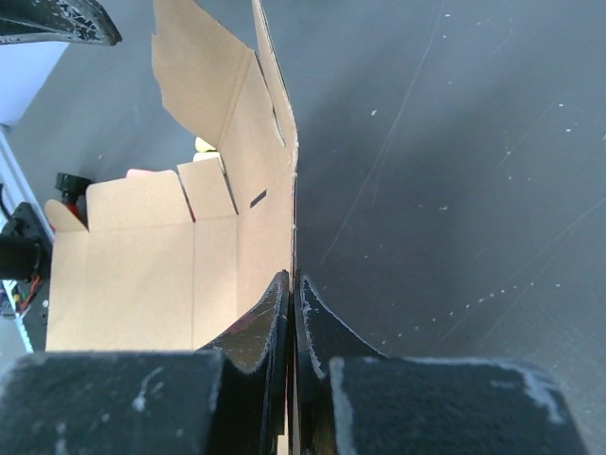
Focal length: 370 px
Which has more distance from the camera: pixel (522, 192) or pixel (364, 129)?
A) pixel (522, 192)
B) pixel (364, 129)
B
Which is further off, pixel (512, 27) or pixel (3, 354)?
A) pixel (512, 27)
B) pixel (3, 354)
B
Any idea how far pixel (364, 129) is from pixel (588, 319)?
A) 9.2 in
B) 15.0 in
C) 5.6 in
A
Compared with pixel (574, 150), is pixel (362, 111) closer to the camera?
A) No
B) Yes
A
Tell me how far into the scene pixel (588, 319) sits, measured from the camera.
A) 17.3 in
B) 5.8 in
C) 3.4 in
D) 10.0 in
D
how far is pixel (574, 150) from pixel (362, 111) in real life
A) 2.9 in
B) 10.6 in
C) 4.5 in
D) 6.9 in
D
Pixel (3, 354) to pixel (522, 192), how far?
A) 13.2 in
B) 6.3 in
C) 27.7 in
C
